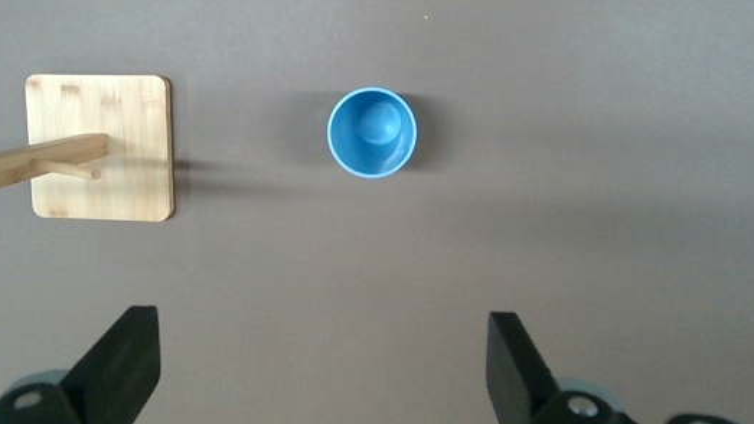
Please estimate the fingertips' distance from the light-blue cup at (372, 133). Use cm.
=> Something like 42.7 centimeters.
